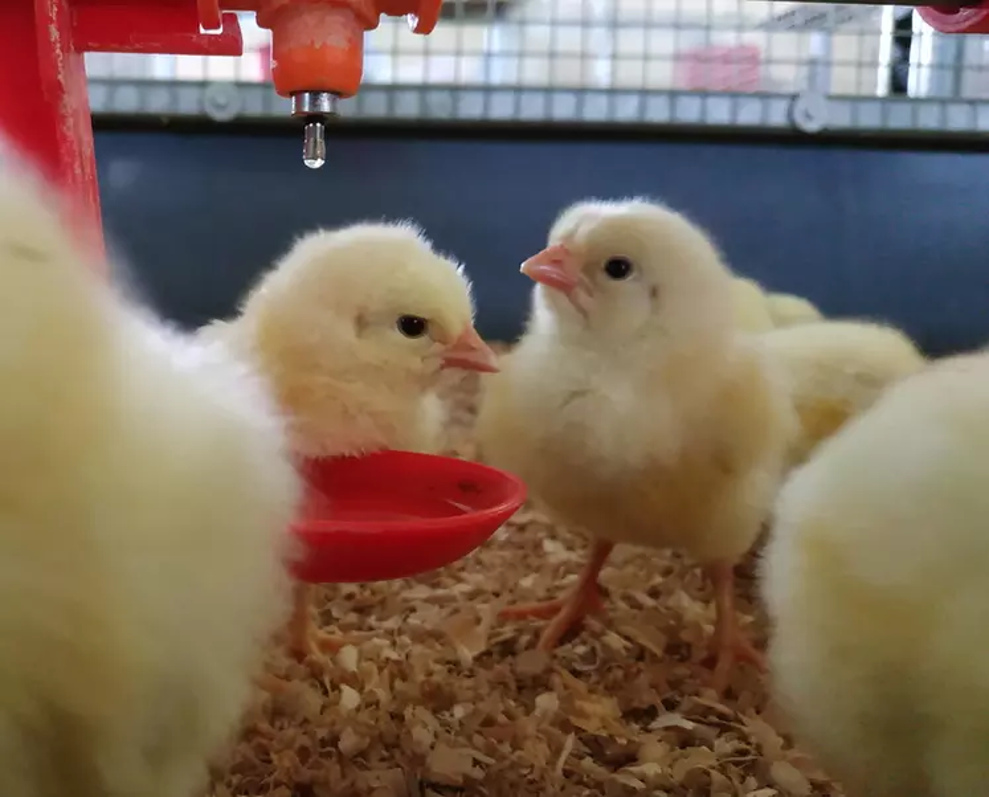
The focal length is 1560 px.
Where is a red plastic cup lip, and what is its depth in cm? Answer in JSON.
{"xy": [426, 523], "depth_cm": 28.0}
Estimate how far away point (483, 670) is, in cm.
35.1
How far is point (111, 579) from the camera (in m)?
0.215
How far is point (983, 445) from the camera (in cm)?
23.1
